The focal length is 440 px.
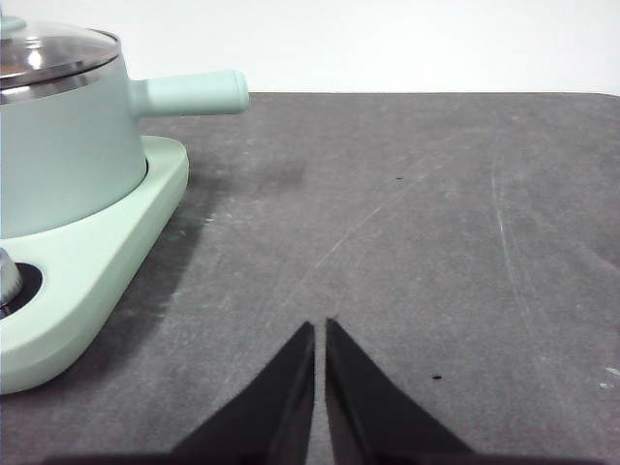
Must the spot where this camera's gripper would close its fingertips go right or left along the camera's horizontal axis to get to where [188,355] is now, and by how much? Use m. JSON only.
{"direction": "left", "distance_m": 0.078}

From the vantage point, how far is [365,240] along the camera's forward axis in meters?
0.355

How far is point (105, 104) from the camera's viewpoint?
27.3cm

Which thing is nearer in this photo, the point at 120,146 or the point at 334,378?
the point at 334,378

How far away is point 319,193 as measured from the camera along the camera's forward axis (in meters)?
0.420

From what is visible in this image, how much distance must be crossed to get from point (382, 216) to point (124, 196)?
20.8cm

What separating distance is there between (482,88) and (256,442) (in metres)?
0.701

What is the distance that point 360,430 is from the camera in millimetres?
73

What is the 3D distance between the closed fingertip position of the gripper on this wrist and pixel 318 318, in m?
0.163

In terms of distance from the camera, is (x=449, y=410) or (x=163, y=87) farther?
(x=163, y=87)

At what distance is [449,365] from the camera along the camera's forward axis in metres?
0.253

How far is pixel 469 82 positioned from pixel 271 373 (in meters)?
0.673

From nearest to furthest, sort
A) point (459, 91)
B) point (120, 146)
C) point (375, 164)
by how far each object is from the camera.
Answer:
point (120, 146) < point (375, 164) < point (459, 91)

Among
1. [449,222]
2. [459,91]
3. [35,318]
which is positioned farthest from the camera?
[459,91]

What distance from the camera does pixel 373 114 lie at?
602 mm

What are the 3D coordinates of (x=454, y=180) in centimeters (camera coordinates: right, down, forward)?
(13.7, -5.1, 43.9)

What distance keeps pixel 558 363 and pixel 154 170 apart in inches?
11.94

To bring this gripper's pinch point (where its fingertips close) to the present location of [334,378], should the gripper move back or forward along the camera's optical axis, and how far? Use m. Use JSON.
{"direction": "back", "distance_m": 0.025}

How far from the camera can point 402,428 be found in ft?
0.234

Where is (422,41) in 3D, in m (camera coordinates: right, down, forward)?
(0.153, -0.276, 0.638)

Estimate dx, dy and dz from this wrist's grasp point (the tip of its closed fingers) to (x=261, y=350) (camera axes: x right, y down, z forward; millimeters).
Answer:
(-35, 42, 139)

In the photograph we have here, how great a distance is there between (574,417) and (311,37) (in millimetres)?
582

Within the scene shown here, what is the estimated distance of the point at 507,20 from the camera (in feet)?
2.024

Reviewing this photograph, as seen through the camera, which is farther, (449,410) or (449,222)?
(449,222)

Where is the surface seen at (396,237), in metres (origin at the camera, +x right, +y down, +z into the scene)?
(0.065, 0.005, 0.358)

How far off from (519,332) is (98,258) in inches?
10.07

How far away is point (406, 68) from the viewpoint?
659mm
